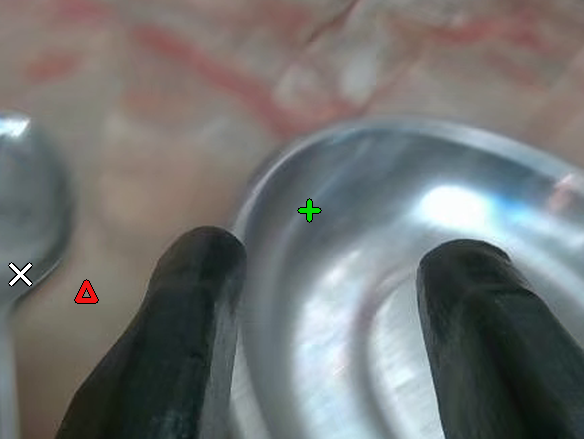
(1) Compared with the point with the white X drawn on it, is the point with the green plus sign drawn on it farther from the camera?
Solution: yes
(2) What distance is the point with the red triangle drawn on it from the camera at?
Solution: 0.149 m
